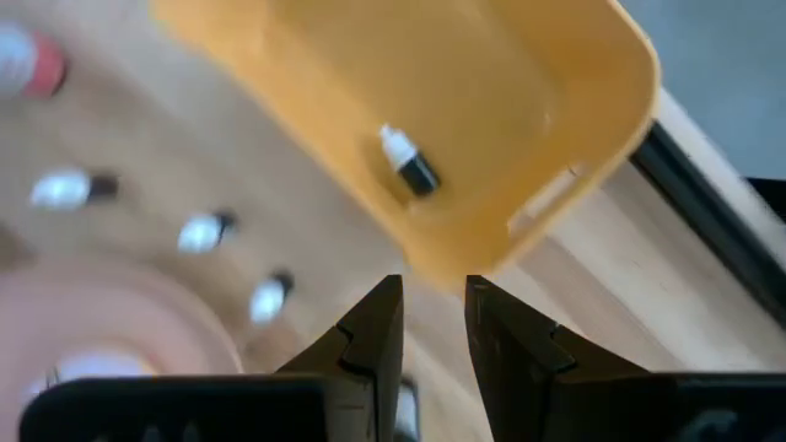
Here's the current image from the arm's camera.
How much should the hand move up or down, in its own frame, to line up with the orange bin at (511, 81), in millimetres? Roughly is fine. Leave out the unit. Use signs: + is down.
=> -51
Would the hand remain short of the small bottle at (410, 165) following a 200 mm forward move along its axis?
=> no
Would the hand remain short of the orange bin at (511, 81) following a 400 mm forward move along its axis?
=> no
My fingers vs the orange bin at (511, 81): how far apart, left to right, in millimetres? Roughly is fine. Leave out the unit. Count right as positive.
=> +58
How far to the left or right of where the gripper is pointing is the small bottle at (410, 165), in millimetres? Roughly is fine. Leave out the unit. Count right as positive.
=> -4
